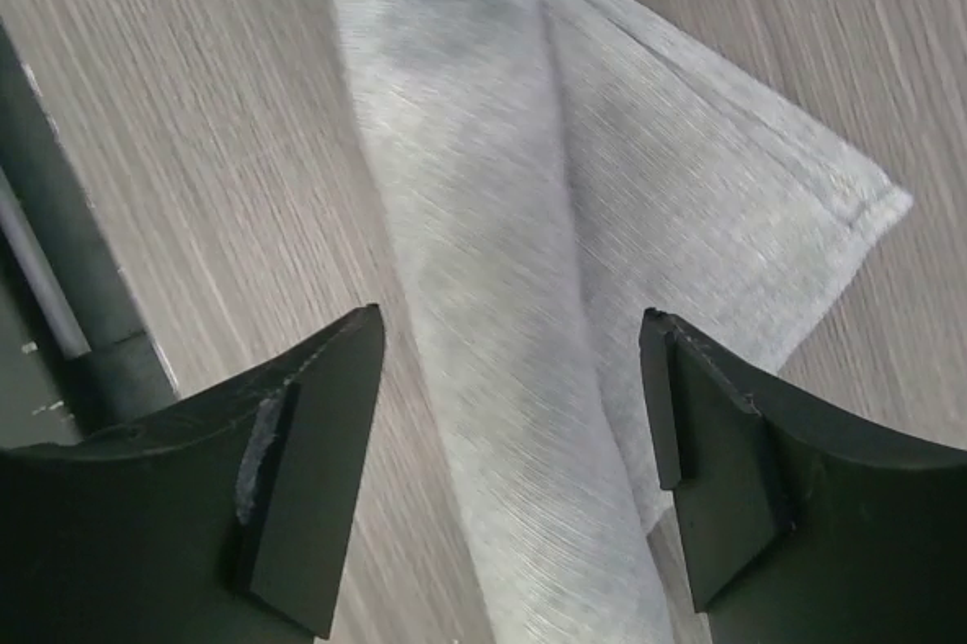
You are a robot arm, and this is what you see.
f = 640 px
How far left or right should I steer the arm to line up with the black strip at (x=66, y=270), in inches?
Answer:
left by 6.2
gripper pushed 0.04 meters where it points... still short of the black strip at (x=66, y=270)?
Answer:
yes
